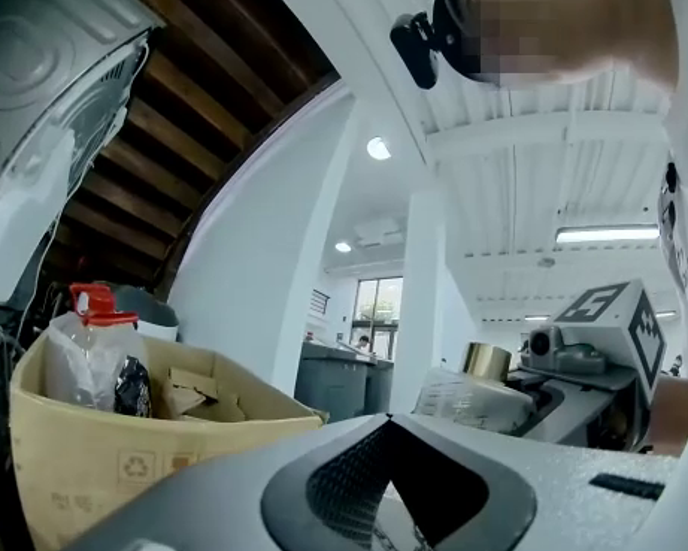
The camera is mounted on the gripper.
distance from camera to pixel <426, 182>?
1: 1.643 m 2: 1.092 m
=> 1
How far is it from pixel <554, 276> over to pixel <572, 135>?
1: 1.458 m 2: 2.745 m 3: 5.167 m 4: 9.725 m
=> 2
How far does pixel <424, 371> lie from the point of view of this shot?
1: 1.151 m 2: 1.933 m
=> 1
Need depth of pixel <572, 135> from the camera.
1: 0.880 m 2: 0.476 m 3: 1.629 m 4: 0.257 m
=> 1
